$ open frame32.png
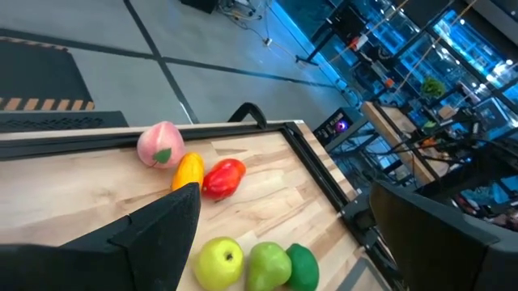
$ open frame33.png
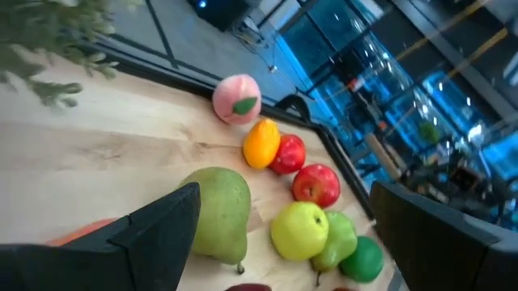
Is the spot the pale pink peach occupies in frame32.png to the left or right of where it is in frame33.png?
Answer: left
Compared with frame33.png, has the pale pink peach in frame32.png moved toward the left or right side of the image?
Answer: left
